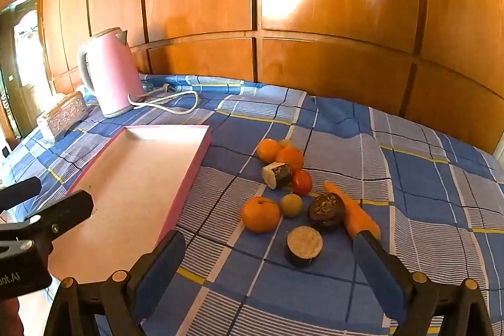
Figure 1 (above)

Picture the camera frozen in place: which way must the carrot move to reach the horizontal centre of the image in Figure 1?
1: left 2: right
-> 1
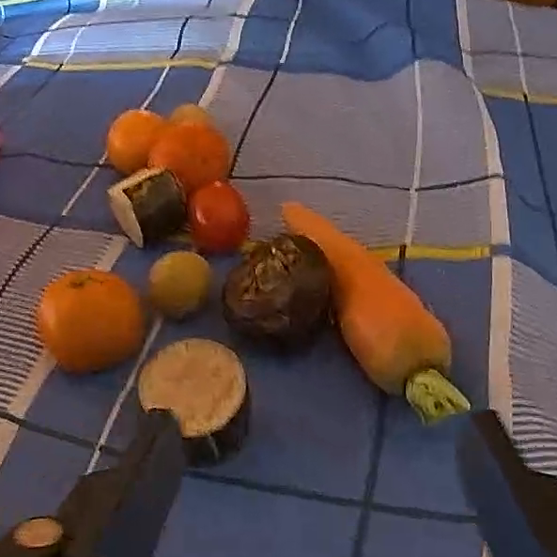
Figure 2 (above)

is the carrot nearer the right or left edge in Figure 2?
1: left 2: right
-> 2
